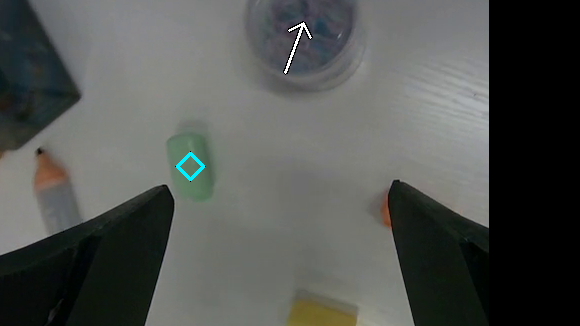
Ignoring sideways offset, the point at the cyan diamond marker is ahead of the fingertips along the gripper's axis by 0.067 m.
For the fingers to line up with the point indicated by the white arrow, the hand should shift 0.011 m right.
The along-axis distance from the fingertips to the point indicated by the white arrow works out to 0.094 m.
